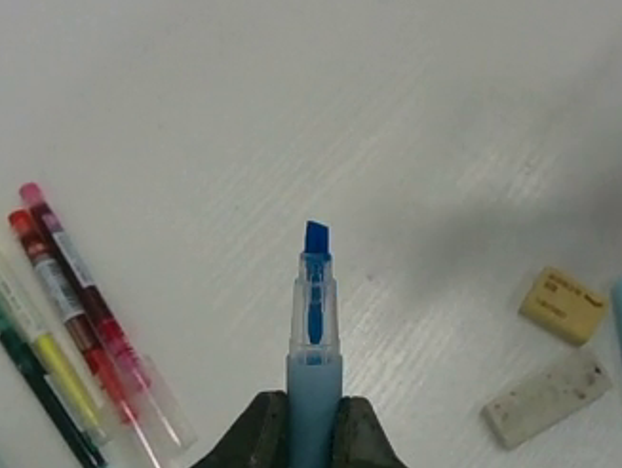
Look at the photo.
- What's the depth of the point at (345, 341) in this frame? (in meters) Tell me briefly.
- Around 0.324 m.
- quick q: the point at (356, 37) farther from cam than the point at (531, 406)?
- Yes
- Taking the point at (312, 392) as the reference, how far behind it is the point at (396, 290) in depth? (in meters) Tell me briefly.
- Approximately 0.192 m.
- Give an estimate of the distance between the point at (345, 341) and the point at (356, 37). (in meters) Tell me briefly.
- That's roughly 0.152 m.
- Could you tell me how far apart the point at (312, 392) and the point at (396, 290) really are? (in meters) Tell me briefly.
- About 0.196 m, straight-line.
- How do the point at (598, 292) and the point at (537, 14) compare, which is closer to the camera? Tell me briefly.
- Looks like the point at (598, 292).
